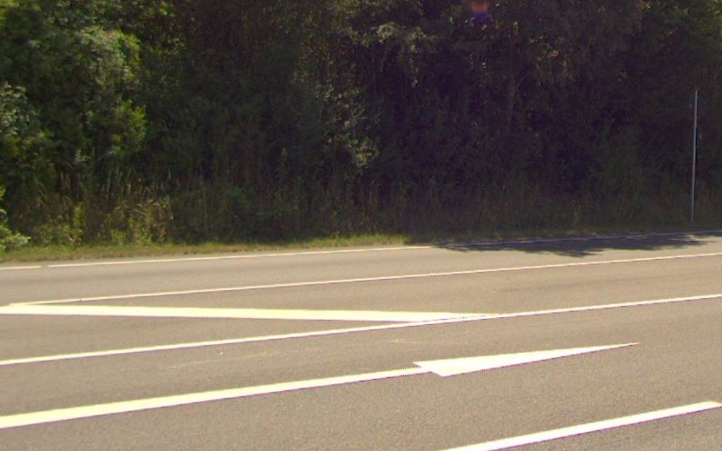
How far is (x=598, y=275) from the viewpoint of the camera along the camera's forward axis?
10.8m

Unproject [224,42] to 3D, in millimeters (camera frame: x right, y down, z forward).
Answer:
(-2988, -3953, 19626)

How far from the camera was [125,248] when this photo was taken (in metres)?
14.3

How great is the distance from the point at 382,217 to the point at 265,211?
270 cm

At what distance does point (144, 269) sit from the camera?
11.7 metres

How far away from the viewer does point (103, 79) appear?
1719 cm

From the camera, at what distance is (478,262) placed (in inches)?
476

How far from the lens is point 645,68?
2376 centimetres

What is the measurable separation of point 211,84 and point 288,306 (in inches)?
428

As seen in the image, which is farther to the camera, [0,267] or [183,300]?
[0,267]

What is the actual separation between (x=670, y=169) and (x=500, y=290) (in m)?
16.8

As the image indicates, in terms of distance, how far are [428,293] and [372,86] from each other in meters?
13.6

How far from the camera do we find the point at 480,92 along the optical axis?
2137 centimetres

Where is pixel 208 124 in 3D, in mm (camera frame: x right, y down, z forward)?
(-3023, -2001, 18030)

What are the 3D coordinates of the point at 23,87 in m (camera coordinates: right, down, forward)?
(-6.44, -2.61, 17.70)

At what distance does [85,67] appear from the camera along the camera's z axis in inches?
701

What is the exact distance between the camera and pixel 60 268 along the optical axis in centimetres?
1202

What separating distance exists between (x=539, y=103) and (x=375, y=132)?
15.5ft

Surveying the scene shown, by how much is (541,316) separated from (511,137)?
13671mm

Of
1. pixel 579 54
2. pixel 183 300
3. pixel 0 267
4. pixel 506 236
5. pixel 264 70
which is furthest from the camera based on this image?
pixel 579 54

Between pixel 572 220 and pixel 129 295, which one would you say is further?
pixel 572 220

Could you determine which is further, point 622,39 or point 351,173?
point 622,39

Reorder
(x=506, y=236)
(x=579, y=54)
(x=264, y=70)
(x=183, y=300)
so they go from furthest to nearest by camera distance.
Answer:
(x=579, y=54), (x=264, y=70), (x=506, y=236), (x=183, y=300)
